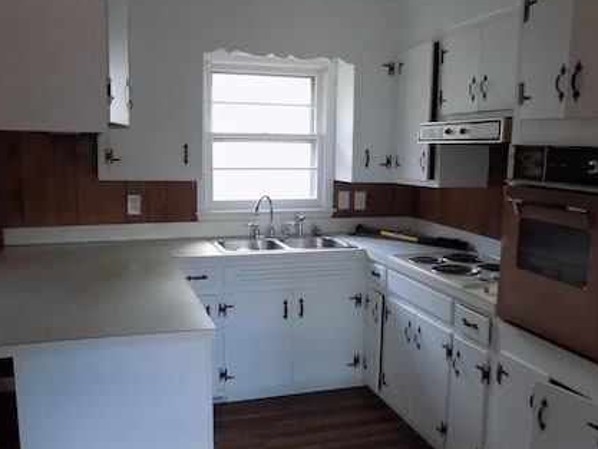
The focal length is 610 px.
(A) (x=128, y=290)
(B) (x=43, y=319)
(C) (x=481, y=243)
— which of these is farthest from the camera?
(C) (x=481, y=243)

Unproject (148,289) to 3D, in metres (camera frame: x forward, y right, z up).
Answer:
(2.55, -0.63, -0.27)

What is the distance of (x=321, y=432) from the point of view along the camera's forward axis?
10.5 ft

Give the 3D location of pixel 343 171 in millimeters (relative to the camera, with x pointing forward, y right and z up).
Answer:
(4030, 290, 343)

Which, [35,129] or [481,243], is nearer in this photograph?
[35,129]

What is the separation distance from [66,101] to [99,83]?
14 centimetres

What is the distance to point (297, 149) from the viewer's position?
4.16 m

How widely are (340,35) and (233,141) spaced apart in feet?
3.06

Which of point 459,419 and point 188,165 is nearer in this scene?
point 459,419

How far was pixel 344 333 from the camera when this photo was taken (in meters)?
3.72

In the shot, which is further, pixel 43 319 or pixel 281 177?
pixel 281 177

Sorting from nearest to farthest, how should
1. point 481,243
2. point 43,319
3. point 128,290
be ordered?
point 43,319, point 128,290, point 481,243

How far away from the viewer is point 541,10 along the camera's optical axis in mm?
2212

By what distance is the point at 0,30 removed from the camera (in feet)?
7.38

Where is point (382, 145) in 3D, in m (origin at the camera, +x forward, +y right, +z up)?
(3.95, 0.53, 0.50)

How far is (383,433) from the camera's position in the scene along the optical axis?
3.20 meters

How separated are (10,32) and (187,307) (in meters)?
1.17

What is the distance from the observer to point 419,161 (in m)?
3.60

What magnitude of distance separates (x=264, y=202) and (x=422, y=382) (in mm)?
1576

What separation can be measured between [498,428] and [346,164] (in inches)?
79.0

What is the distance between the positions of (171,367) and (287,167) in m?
2.28

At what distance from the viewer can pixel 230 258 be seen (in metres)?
3.41

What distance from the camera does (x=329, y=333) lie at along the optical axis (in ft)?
12.1
